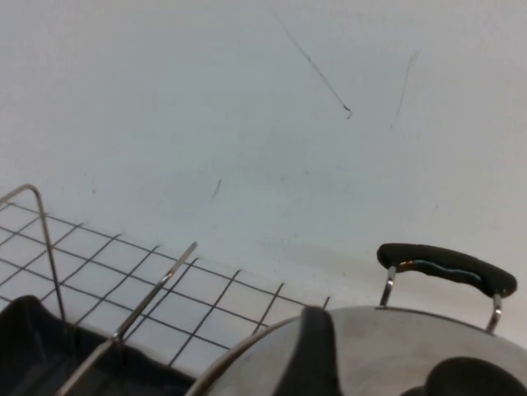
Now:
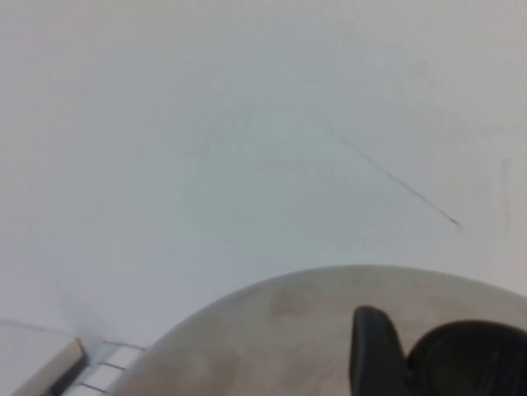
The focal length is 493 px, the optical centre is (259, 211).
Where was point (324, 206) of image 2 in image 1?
[227, 78]
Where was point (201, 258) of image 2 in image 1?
[76, 112]
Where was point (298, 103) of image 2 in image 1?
out of view
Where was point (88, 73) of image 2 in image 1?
out of view
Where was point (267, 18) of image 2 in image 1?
out of view
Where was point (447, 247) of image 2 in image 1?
[338, 147]
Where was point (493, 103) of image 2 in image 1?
out of view
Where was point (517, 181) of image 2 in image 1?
[421, 88]
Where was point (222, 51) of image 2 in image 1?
out of view
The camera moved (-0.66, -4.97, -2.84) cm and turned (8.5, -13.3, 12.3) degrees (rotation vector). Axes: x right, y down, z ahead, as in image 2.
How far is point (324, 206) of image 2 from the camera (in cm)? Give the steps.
In image 1: (227, 78)
Lens distortion: small
Corrected for the turn = (227, 78) rotated by (-8.5, 13.3, -12.3) degrees = (321, 151)
Disparity in y = 151 − 206 = -55 px
Pixels from centre = 151 − 211 = -60 px
Depth = (focal length × move down − pixels from centre × move ahead) ÷ disparity = (493 × (-4.97) − (-60) × (-2.84)) ÷ (-55) = (-2450.21 − 170.4) ÷ (-55) = -2620.61 ÷ (-55) = 47.6 cm
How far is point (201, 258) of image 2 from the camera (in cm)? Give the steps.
In image 1: (76, 112)
Lens distortion: small
Corrected for the turn = (76, 112) rotated by (-8.5, 13.3, -12.3) degrees = (191, 216)
Disparity in y = 216 − 258 = -42 px
Pixels from centre = 216 − 211 = 5 px
Depth = (focal length × move down − pixels from centre × move ahead) ÷ disparity = (493 × (-4.97) − 5 × (-2.84)) ÷ (-42) = (-2450.21 − (-14.2)) ÷ (-42) = -2436.01 ÷ (-42) = 58.0 cm
